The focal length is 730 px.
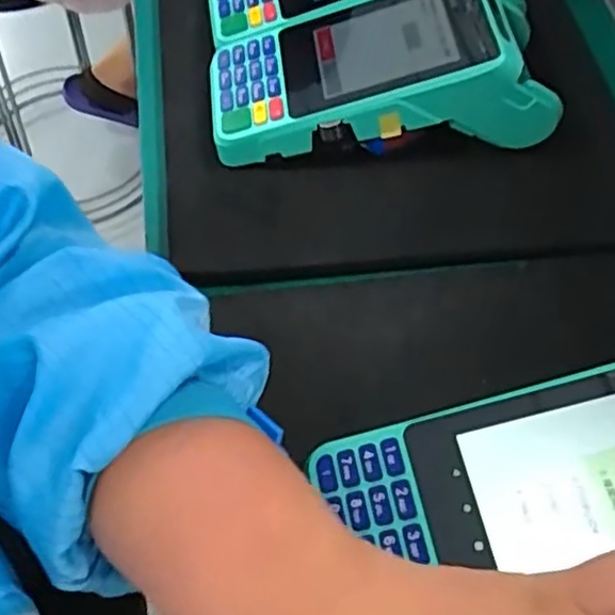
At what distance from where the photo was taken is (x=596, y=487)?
249 millimetres

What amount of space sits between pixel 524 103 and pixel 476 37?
4.0 cm

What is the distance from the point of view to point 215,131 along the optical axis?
36.3cm

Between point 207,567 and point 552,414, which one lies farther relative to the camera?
point 552,414

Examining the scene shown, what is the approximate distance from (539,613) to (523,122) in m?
0.248

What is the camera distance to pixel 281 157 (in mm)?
370

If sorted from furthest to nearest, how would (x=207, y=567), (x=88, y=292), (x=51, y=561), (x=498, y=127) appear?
1. (x=498, y=127)
2. (x=88, y=292)
3. (x=51, y=561)
4. (x=207, y=567)

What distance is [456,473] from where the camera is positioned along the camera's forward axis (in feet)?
0.860

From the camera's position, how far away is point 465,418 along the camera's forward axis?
0.884 ft

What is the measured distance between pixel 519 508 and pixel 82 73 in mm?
1286

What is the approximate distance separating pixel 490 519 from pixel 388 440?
44 mm

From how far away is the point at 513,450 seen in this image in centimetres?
26.1

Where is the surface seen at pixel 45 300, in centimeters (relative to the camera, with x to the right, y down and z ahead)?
(-9.0, -0.3, 24.6)

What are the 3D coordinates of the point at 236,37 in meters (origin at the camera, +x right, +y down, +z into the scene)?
(-0.039, -0.146, 0.397)

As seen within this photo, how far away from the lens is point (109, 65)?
1278 millimetres

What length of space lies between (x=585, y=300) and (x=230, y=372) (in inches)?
7.98

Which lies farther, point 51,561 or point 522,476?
point 522,476

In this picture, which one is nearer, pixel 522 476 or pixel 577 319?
pixel 522 476

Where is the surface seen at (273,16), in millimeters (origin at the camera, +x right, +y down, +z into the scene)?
(-19, -158, 397)

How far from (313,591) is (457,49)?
0.252 metres

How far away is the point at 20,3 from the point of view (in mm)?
938

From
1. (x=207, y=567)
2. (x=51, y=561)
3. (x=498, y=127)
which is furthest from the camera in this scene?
(x=498, y=127)

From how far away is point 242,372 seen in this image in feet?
0.875
